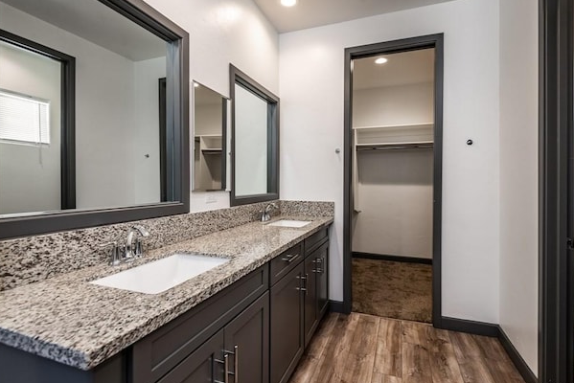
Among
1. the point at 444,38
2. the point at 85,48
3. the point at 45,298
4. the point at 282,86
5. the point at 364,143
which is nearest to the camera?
the point at 45,298

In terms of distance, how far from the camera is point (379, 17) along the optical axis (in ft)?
8.86

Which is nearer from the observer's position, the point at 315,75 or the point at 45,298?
the point at 45,298

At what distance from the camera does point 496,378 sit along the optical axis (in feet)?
6.10

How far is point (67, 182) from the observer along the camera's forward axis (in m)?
1.22

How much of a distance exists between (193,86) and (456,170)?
2160mm

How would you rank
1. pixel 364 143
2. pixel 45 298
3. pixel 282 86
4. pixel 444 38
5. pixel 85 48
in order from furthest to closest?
pixel 364 143, pixel 282 86, pixel 444 38, pixel 85 48, pixel 45 298

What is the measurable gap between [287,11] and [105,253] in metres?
2.44

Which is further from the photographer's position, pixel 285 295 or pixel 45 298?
pixel 285 295

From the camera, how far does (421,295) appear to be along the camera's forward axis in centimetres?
320

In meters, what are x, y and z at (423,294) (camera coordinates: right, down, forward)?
(1.49, 1.13, 3.23)

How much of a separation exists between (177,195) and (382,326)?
2045mm

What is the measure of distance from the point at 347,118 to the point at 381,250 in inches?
101

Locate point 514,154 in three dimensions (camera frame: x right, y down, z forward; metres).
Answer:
(1.56, -0.25, 2.06)

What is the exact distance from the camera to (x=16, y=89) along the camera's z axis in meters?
1.05

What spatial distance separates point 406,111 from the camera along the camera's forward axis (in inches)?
169

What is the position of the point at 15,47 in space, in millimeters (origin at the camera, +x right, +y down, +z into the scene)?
(-974, -518, 1038)

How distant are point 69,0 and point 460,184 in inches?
109

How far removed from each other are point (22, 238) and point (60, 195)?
0.29 m

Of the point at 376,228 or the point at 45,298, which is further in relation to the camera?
the point at 376,228

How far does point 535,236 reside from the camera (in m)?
1.72

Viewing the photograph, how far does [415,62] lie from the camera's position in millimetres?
3491

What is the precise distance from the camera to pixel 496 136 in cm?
238
